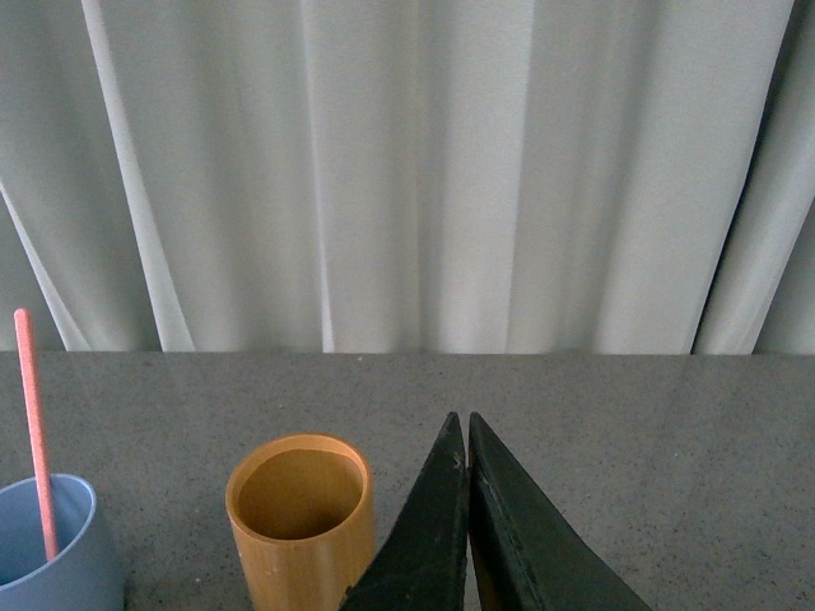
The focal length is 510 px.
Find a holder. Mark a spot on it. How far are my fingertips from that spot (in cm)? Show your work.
Where the fingertips would meet: pixel (447, 425), depth ≈ 10.0 cm
Holder: pixel (301, 521), depth ≈ 34.0 cm
Forward = object depth - fingertip depth = 34.0 - 10.0 = 24.0 cm
Right of the fingertips ≈ -7.9 cm
Down from the fingertips ≈ 11.9 cm
Straight-line distance = √(forward² + right² + down²) = √(24.0² + (-7.9)² + 11.9²) = 27.9 cm
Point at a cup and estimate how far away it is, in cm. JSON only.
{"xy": [79, 572], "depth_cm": 28.9}
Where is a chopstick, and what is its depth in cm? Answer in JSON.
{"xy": [36, 432], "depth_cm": 31.3}
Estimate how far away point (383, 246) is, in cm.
55.8
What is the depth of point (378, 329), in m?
0.615
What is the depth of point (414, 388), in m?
0.566
